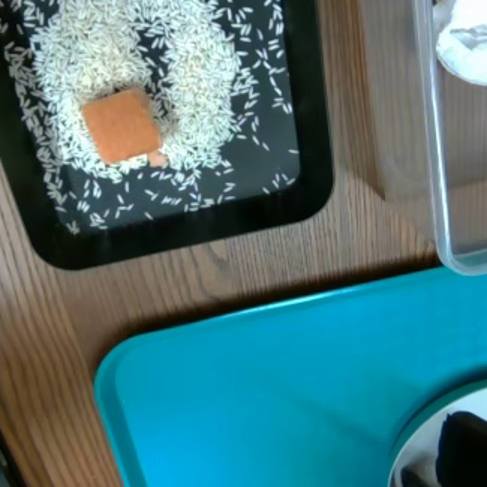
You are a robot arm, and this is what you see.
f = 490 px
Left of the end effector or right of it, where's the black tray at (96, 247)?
Left
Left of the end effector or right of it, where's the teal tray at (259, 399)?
Right
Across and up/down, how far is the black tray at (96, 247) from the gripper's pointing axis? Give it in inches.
Left by 3.0 inches, down by 2.6 inches
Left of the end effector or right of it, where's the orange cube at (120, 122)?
Left
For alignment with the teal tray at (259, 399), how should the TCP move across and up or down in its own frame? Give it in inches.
Right by 1.6 inches, down by 8.0 inches
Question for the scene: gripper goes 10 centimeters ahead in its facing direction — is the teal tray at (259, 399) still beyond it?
Yes
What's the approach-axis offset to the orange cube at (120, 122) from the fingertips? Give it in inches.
8.5 inches
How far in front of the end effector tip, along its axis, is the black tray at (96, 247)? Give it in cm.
22.4 centimeters
